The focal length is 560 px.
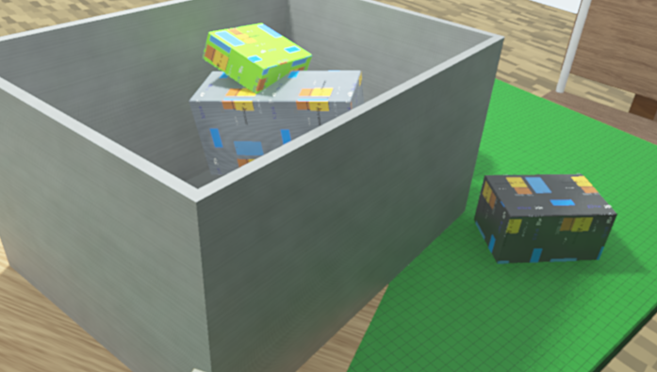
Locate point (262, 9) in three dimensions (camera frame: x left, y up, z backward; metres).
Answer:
(0.081, 0.217, -0.696)

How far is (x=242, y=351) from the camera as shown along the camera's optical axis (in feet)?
1.300

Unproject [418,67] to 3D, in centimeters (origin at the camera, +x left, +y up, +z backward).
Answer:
(-10.2, 13.5, -63.8)

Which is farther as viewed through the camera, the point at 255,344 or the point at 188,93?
the point at 188,93

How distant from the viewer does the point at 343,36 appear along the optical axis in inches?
27.04

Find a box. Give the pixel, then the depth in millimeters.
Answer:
(543, 218), 578 millimeters

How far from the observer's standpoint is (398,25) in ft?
2.074

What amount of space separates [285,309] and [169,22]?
34.4 centimetres

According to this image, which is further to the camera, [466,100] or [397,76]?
[397,76]

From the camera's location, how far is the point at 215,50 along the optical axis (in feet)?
1.822

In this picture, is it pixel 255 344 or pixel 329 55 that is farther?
pixel 329 55

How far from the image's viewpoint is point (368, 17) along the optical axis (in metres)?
0.653

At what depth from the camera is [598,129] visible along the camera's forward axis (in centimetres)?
90.3

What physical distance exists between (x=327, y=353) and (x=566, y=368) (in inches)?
8.37

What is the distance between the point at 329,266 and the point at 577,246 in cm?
31.2

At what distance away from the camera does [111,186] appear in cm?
35.4

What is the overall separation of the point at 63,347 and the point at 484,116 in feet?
1.534

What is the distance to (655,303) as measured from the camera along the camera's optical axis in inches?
22.39
